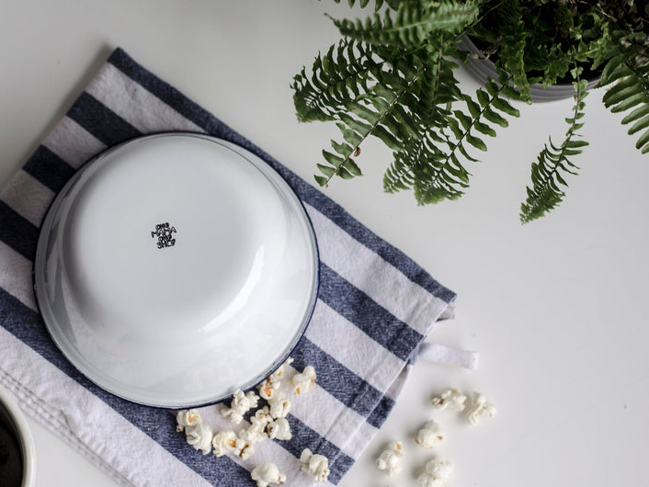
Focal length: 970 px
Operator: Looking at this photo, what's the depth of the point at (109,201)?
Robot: About 73.7 cm
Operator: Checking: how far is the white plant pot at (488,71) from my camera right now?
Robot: About 76.5 cm
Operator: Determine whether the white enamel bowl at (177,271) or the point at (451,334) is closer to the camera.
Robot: The white enamel bowl at (177,271)
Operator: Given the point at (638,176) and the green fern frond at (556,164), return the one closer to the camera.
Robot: The green fern frond at (556,164)
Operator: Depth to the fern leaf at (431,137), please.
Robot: About 67.6 cm
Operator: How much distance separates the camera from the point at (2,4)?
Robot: About 85.2 cm
